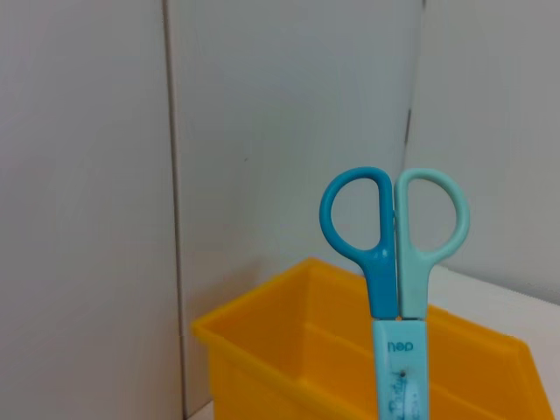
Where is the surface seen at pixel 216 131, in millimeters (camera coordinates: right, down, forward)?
(-42, -59, 390)

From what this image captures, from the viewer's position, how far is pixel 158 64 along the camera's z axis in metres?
0.333

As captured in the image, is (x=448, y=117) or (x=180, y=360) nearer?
(x=180, y=360)

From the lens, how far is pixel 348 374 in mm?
450

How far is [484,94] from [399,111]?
0.311ft

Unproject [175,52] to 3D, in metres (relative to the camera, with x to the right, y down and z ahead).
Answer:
(-0.063, -0.102, 0.341)

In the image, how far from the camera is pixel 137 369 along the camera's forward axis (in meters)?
0.389

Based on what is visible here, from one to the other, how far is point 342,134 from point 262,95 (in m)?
0.144

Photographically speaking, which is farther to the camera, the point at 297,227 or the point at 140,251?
the point at 297,227

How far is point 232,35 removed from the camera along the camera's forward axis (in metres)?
0.378

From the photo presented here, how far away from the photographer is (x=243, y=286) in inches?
18.45

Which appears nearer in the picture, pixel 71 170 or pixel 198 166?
pixel 71 170

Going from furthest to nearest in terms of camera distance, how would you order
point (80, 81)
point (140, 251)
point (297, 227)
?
point (297, 227) → point (140, 251) → point (80, 81)

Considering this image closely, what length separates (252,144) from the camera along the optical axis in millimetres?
428

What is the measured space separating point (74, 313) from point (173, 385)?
0.422ft

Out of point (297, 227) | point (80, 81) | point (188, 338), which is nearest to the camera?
point (80, 81)

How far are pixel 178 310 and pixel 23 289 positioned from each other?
5.17 inches

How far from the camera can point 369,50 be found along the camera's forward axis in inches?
21.39

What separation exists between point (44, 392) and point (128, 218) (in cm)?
11.7

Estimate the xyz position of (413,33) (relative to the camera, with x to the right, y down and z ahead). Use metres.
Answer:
(0.160, -0.205, 0.616)

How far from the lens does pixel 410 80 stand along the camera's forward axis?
0.644 metres

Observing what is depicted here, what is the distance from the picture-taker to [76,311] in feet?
1.090

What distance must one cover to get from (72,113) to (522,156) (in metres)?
0.509
